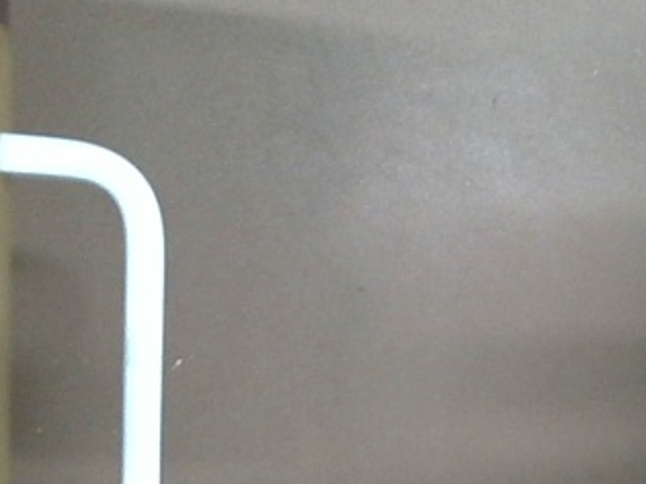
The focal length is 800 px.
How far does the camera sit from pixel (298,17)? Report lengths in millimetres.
Roughly 315 millimetres.
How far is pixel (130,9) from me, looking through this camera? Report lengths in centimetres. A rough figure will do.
Roughly 31 centimetres.
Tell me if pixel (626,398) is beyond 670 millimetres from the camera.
Nope.
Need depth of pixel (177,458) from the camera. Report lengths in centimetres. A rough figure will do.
Roughly 30 centimetres.
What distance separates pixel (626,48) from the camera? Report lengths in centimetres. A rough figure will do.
Roughly 34 centimetres.
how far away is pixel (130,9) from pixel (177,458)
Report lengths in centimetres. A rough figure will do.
Roughly 17 centimetres.
